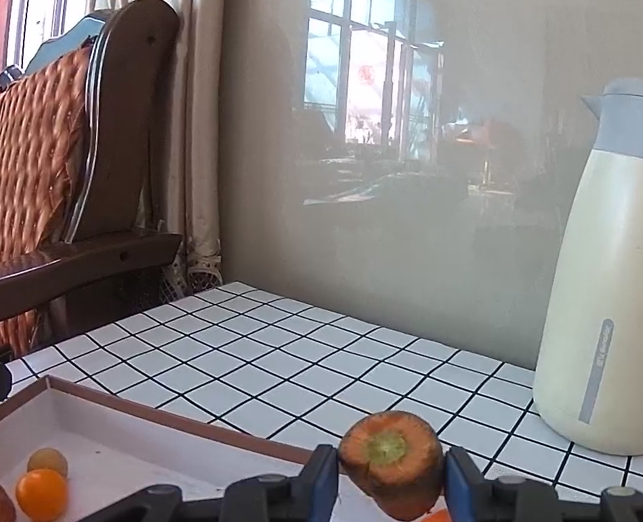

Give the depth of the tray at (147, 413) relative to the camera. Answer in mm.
approximately 289 mm
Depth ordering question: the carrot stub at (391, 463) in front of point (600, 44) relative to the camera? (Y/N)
Y
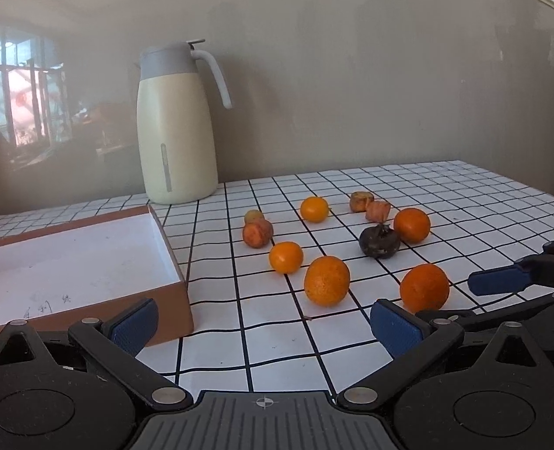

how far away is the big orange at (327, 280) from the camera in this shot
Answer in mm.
approximately 241 mm
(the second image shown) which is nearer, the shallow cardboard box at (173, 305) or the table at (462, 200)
the shallow cardboard box
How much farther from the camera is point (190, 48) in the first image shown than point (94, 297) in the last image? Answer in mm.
375 mm
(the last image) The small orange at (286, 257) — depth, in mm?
approximately 296 mm
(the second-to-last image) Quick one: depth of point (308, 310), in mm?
approximately 585 mm
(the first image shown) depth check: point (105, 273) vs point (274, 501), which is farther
point (105, 273)
